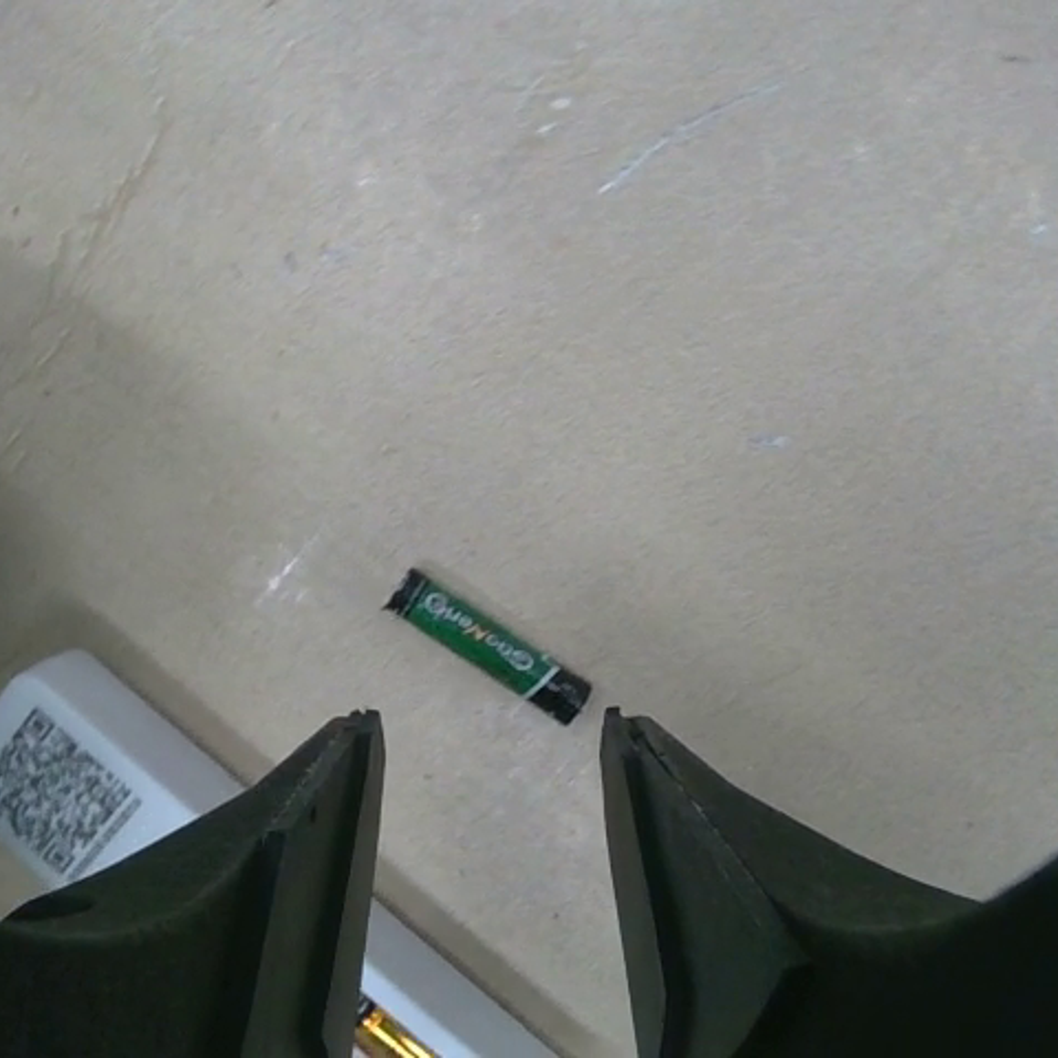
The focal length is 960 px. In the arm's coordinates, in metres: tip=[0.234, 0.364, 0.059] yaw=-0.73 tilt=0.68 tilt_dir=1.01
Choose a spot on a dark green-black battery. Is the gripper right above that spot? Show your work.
Dark green-black battery: at (488, 646)
Spot straight below the gripper: (523, 643)
Error right in the picture ≈ -0.008 m
Error up in the picture ≈ 0.000 m
Picture right, in the arm's axes = (cos(yaw), sin(yaw)) = (cos(-0.73), sin(-0.73)) = (0.745, -0.667)
Picture up, in the arm's axes = (-sin(yaw), cos(yaw)) = (0.667, 0.745)
Move = error right * picture right + error up * picture up = -0.008 * (0.745, -0.667) + 0.000 * (0.667, 0.745) = (-0.006, 0.005) m
New position = tip + move = (0.234, 0.364) + (-0.006, 0.005) = (0.228, 0.369) m
Length of the move = sqrt((-0.006)^2 + 0.005^2) = 0.008 m
Lined up (within 0.02 m)? 0.008 < 0.02, so yes
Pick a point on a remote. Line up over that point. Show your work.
Remote: at (71, 772)
Spot straight below the gripper: (523, 643)
Error right in the picture ≈ -0.087 m
Error up in the picture ≈ -0.024 m
Picture right, in the arm's axes = (cos(yaw), sin(yaw)) = (cos(-0.73), sin(-0.73)) = (0.745, -0.667)
Picture up, in the arm's axes = (-sin(yaw), cos(yaw)) = (0.667, 0.745)
Move = error right * picture right + error up * picture up = -0.087 * (0.745, -0.667) + (-0.024) * (0.667, 0.745) = (-0.081, 0.040) m
New position = tip + move = (0.234, 0.364) + (-0.081, 0.040) = (0.153, 0.404) m
Length of the move = sqrt((-0.081)^2 + 0.040^2) = 0.090 m
Already lined up (within 0.02 m)? 0.090 >= 0.02, so no
